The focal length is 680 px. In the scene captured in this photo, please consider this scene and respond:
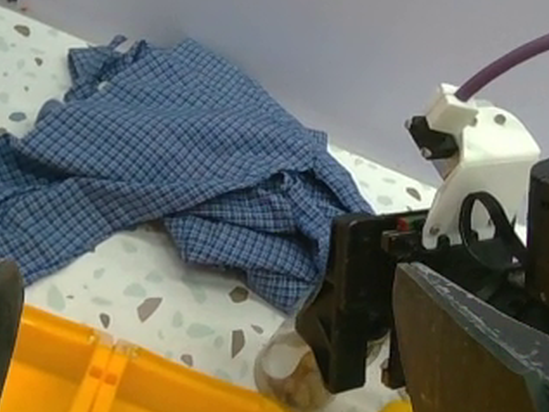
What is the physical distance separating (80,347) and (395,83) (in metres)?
0.45

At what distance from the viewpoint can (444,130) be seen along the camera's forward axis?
0.34 meters

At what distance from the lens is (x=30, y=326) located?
1.398ft

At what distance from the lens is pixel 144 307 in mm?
519

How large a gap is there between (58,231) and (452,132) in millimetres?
320

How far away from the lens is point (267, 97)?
0.70m

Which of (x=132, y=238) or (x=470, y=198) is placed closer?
(x=470, y=198)

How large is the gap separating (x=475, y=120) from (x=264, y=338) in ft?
0.90

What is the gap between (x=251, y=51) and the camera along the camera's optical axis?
2.360 ft

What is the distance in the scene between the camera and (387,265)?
36.2 centimetres

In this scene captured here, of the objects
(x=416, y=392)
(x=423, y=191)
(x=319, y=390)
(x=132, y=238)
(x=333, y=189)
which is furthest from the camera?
(x=423, y=191)

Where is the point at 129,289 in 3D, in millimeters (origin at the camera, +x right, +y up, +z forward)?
(-113, -65, 524)

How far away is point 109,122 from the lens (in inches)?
21.62

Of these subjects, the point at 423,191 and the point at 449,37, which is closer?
the point at 449,37

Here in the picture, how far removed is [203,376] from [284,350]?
0.06 m

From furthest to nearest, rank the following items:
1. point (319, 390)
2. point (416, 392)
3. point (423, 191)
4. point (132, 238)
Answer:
1. point (423, 191)
2. point (132, 238)
3. point (319, 390)
4. point (416, 392)

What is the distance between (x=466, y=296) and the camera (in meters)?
0.12

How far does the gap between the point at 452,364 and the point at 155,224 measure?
0.48 metres

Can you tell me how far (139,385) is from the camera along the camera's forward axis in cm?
44.9

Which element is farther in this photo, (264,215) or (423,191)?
(423,191)

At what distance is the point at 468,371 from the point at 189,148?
47.7 cm

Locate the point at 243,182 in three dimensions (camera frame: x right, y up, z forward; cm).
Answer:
(-2.6, 2.0, 55.2)

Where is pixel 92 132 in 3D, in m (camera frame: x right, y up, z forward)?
(-0.148, 0.060, 0.540)
